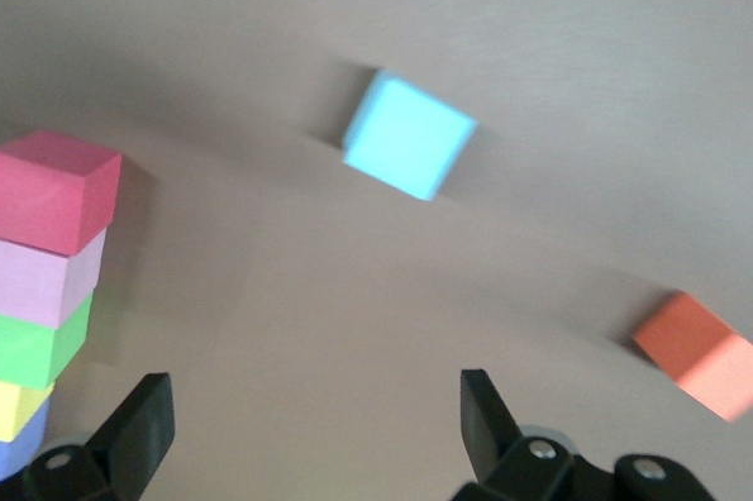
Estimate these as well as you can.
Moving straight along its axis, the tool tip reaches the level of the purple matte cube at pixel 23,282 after 0.170 m.
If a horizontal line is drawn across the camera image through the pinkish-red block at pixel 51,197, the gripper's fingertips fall below it.
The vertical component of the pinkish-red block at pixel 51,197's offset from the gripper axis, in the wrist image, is 0.043 m up.
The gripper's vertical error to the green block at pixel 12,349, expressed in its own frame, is 0.072 m down.
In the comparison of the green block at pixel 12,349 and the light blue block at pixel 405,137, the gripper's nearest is the light blue block.
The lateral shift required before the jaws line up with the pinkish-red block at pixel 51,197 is 0.180 m to the left.
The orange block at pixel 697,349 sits 0.355 m from the gripper's fingertips.
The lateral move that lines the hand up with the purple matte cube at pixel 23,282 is 0.212 m to the left.
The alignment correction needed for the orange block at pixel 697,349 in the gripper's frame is 0.281 m to the right and 0.081 m down.
